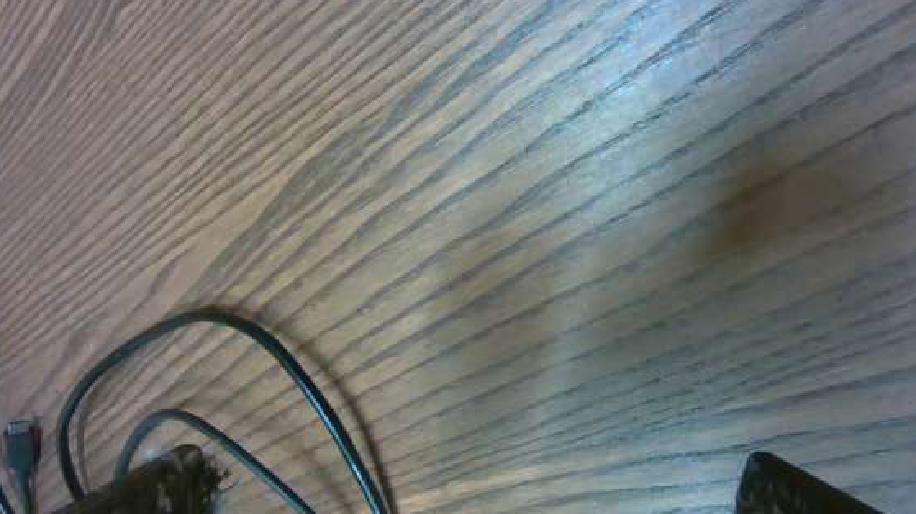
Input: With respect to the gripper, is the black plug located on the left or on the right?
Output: The black plug? left.
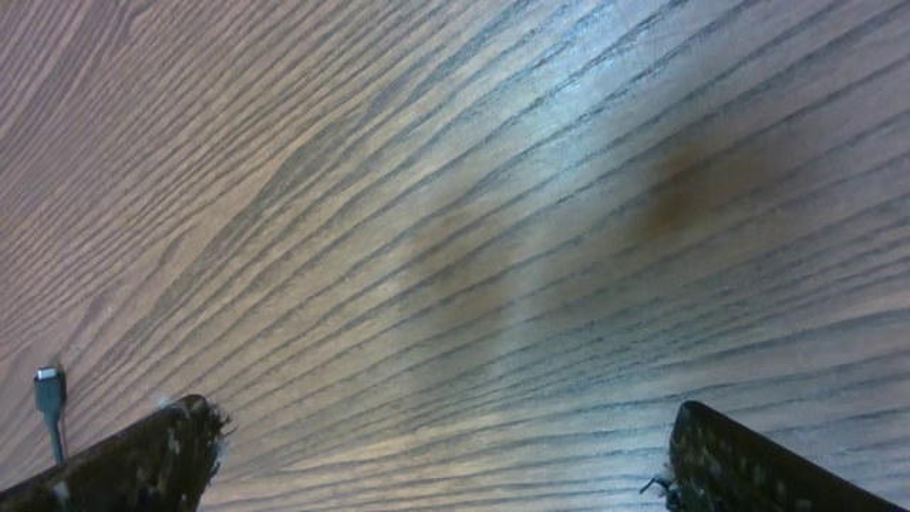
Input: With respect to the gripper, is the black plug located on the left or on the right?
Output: The black plug? left.
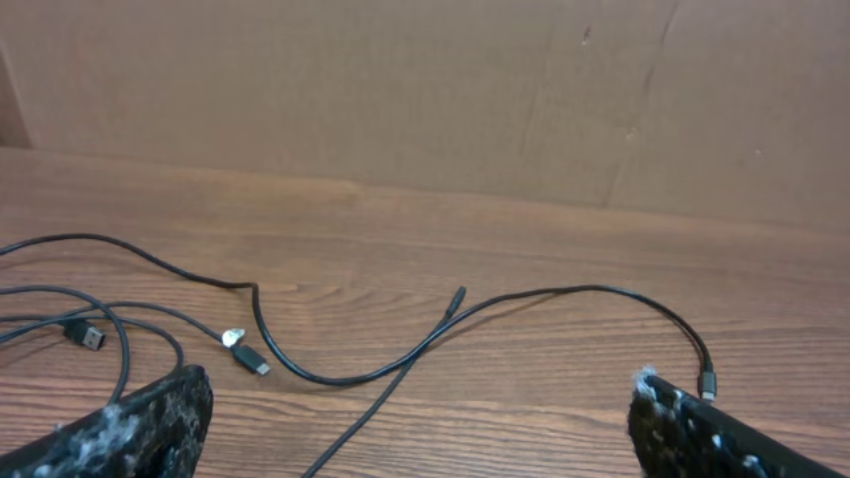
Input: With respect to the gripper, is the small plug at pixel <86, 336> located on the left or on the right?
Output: The small plug at pixel <86, 336>? left.
